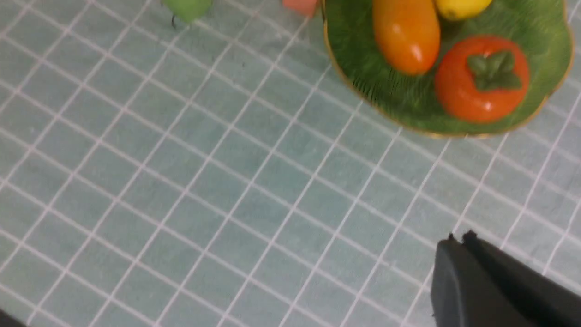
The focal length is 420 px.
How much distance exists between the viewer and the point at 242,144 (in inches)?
16.19

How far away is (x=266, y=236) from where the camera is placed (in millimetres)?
395

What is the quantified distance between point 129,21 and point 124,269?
0.24 meters

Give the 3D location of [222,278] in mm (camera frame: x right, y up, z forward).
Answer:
(-62, -106, 386)

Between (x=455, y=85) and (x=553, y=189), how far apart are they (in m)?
0.15

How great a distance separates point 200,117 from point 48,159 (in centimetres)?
14.7

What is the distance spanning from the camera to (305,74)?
0.43 meters

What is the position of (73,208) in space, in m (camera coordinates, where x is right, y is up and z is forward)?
(-0.201, -0.042, 0.394)

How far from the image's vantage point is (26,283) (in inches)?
14.92

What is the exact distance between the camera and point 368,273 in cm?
39.2

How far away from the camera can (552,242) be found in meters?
0.40

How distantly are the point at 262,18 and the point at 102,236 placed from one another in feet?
0.87

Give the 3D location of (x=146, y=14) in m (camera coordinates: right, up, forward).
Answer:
(-0.147, 0.151, 0.433)

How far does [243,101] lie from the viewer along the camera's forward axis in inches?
16.52

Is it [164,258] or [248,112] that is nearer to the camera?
[164,258]

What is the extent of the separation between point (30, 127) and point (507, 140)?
0.47 meters

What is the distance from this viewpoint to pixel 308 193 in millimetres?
404

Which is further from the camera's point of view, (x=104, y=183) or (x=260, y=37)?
(x=260, y=37)

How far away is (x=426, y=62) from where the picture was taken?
1.288 feet

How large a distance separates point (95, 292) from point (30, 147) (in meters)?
0.15
